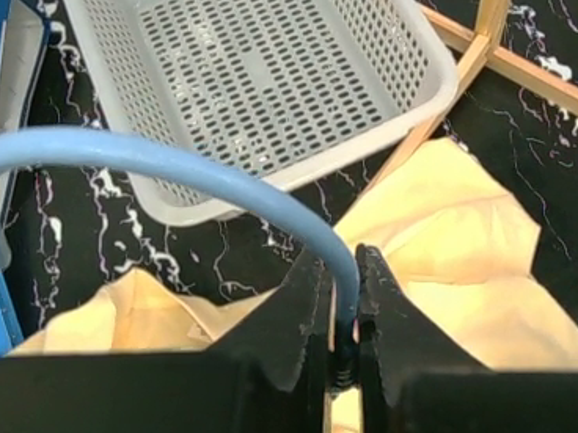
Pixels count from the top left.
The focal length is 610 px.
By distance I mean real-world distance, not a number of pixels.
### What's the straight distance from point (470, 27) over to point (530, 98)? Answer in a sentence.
I get 102mm.

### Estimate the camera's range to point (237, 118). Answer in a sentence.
Its depth is about 593mm.

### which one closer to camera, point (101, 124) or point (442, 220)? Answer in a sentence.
The nearer one is point (442, 220).

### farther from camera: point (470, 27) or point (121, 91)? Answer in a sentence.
Point (470, 27) is further.

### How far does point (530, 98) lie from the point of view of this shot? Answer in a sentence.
Its depth is about 567mm.

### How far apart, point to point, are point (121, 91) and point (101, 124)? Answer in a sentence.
I'd say 106mm.

